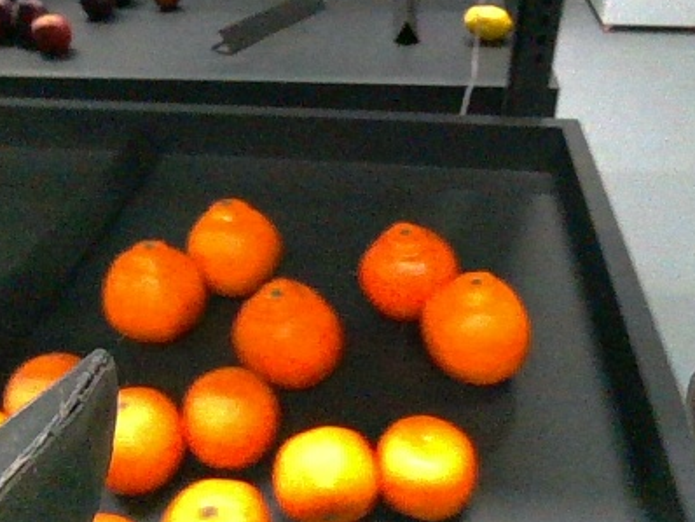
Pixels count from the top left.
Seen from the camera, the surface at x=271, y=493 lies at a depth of 54.1cm.
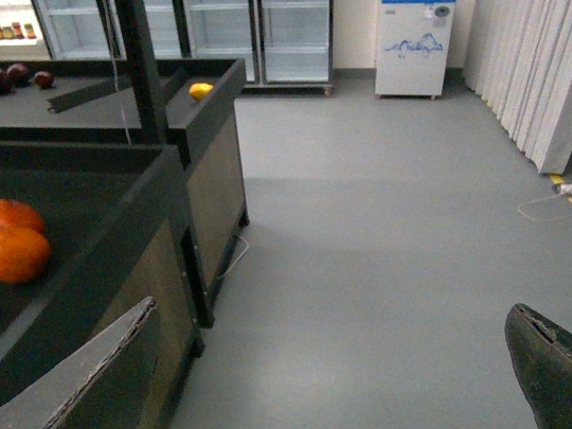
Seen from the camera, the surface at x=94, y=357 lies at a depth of 7.7cm.
